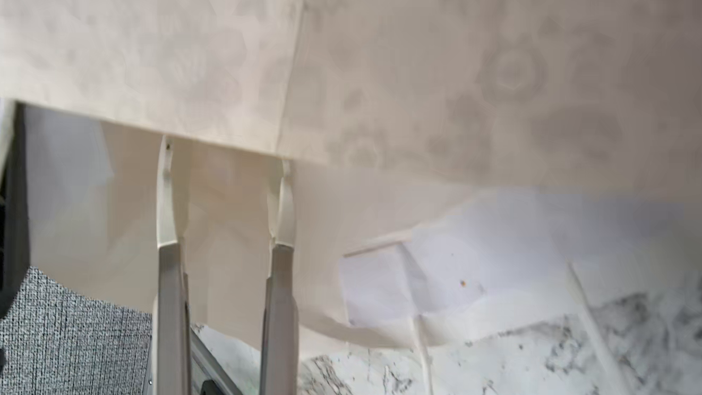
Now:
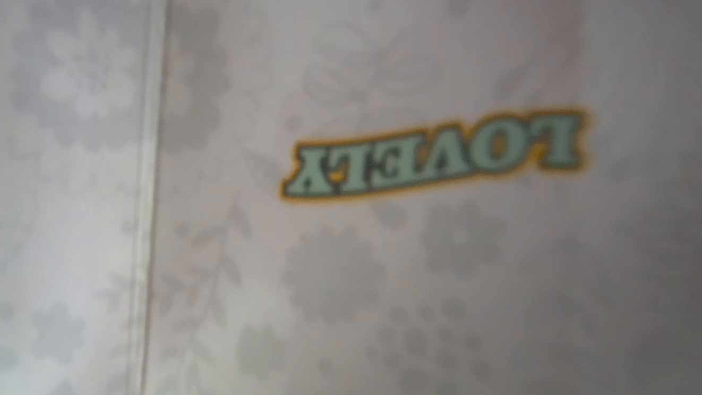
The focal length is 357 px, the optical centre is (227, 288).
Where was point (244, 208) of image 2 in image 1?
out of view
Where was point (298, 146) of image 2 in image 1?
out of view
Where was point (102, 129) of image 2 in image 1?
out of view
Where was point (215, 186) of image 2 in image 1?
out of view
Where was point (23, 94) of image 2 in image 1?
out of view
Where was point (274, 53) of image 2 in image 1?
out of view
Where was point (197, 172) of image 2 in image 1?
out of view
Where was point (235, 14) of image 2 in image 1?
out of view
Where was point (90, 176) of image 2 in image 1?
out of view
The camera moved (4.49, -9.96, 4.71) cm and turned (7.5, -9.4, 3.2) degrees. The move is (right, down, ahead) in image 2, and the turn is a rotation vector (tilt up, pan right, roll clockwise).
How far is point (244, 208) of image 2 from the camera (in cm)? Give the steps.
Same point in image 1: out of view, so can't triangulate
Depth ~ 11.5 cm
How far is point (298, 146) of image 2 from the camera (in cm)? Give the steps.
Same point in image 1: out of view, so can't triangulate
Depth ~ 11.2 cm
